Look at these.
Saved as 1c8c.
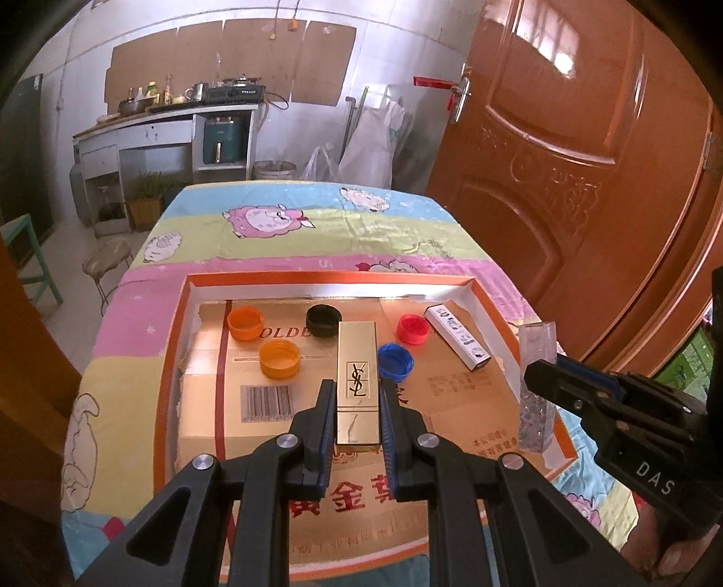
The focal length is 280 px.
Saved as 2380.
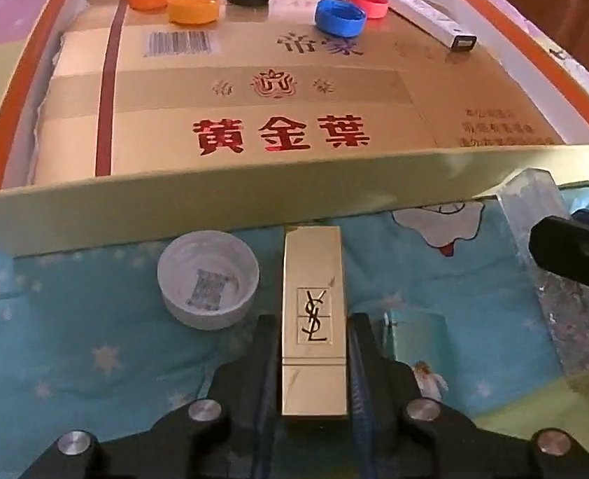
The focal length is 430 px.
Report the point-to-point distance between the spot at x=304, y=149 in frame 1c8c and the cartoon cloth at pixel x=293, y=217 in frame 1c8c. 164.1 cm.
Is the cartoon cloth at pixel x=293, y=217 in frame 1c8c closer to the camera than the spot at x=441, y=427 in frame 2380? No.
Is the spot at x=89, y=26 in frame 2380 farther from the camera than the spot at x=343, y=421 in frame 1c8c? Yes.
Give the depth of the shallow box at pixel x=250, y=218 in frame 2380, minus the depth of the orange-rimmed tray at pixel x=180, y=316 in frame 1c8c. -4.2 cm.
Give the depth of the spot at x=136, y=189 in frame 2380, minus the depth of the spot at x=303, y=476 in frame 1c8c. 5.0 cm.
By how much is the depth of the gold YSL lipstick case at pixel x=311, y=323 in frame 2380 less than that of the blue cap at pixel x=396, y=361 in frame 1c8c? 9.9 cm.
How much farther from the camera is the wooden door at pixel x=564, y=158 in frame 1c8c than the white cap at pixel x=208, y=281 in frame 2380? 30.8 cm.
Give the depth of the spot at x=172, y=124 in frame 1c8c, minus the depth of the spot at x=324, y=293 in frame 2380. 80.3 cm.
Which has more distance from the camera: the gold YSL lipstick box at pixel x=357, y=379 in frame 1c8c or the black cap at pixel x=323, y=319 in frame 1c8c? The black cap.
